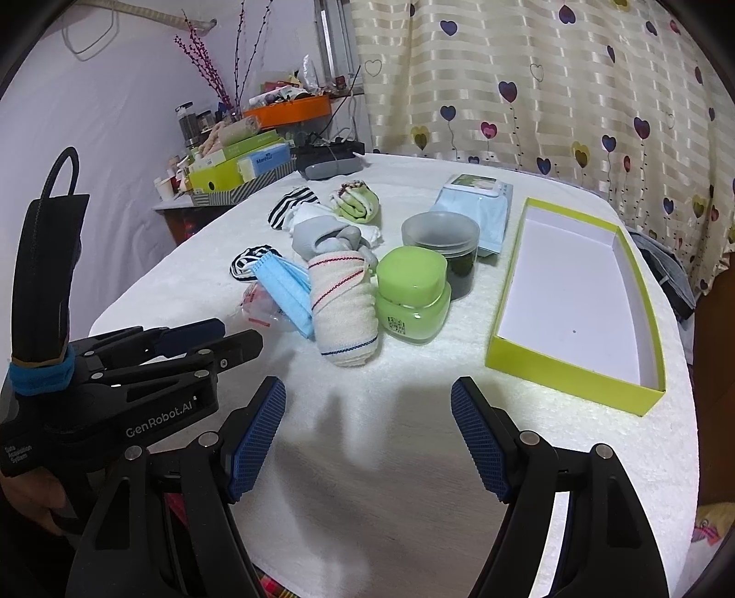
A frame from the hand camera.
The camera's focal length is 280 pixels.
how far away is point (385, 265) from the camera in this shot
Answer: ~20.0cm
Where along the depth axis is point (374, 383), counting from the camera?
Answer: ~19.7cm
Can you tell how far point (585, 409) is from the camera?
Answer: ~14.8cm
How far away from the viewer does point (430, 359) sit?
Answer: ~20.6cm
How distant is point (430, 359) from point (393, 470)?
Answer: ~8.8cm
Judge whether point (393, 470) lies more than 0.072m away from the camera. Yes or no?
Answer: Yes
